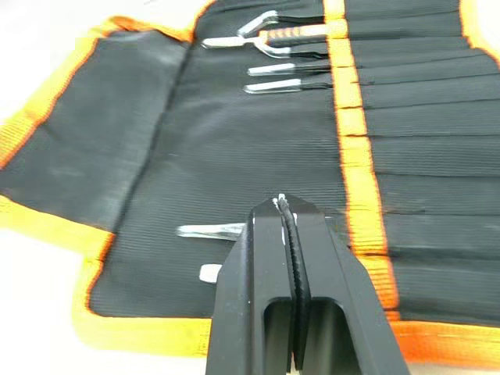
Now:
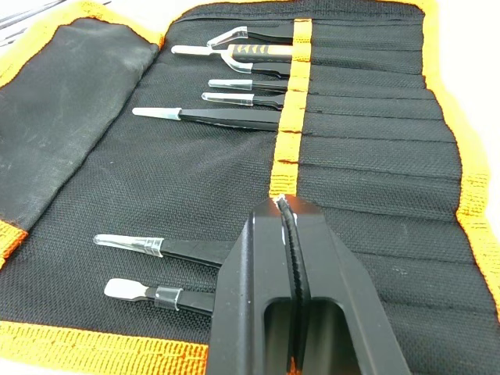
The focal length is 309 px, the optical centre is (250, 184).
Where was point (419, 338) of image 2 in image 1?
out of view
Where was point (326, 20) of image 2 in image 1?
out of view
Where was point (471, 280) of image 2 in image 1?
out of view
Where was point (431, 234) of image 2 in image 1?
out of view
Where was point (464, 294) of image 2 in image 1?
out of view
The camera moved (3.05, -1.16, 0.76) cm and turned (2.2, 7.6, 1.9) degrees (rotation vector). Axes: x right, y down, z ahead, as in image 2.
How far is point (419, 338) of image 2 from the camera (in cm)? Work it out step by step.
In image 1: out of view, so can't triangulate
Estimated depth: about 8.5 cm
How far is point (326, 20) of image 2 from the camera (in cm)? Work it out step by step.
In image 1: out of view, so can't triangulate
Estimated depth: about 19.1 cm
